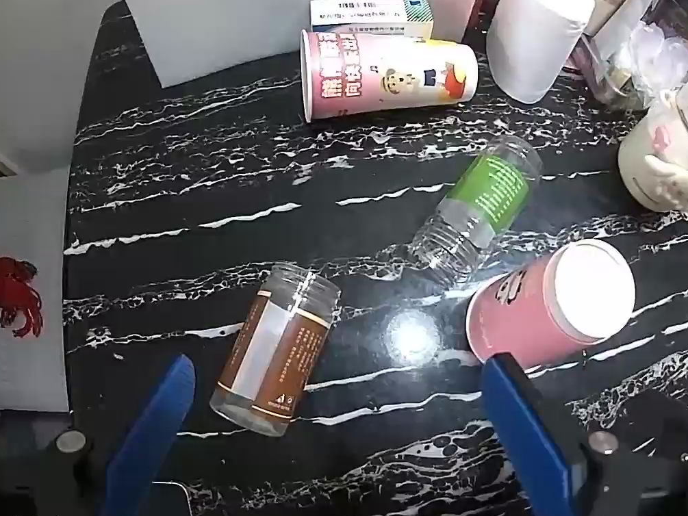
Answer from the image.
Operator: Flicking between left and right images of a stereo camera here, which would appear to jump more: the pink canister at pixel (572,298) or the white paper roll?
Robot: the pink canister
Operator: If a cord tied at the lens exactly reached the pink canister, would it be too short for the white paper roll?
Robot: yes
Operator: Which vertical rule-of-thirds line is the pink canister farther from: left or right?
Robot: left
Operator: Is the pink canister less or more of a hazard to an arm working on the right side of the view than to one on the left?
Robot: more
